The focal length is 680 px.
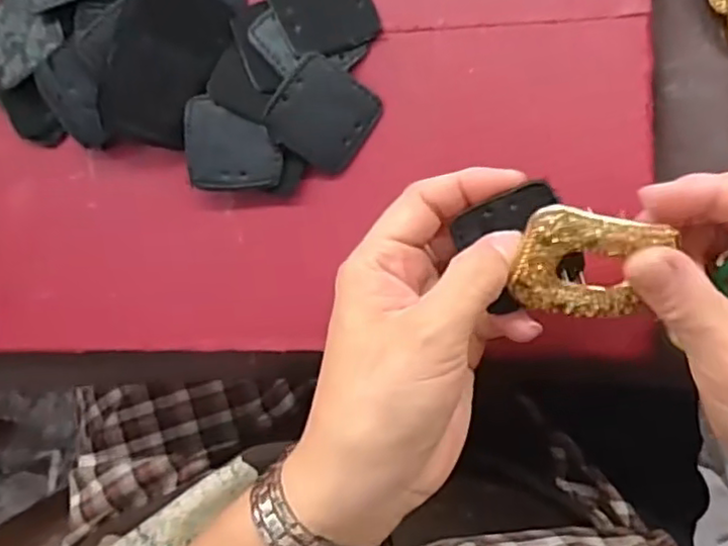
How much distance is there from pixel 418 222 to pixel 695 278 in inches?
4.02

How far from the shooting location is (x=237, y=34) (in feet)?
1.060

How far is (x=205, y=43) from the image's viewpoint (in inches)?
12.72

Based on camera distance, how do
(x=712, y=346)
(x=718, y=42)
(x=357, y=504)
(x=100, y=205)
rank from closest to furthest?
(x=712, y=346) < (x=357, y=504) < (x=718, y=42) < (x=100, y=205)

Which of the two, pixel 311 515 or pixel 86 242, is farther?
pixel 86 242

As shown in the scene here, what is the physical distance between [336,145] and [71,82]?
12.3 cm

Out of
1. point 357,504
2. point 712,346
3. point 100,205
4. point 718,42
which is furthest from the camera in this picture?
point 100,205

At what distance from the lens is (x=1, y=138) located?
1.198 ft

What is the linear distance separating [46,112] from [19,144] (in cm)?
2.7

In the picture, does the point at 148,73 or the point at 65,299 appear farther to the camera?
the point at 65,299

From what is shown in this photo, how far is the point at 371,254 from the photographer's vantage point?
256 millimetres

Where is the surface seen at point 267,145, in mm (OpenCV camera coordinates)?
(-43, -59, 320)

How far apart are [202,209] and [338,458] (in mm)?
158

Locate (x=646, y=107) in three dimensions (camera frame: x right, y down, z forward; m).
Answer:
(0.127, -0.075, 0.291)

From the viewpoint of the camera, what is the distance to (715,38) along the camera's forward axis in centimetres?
29.7

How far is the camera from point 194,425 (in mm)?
440

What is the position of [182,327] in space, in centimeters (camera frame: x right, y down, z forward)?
(-8.7, 2.6, 34.8)

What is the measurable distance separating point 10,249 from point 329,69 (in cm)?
18.5

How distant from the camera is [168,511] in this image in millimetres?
404

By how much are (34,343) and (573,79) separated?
289mm

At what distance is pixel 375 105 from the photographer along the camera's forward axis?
1.044ft

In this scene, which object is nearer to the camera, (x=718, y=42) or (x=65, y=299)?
(x=718, y=42)

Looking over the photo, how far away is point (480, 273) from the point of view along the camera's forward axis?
0.240m
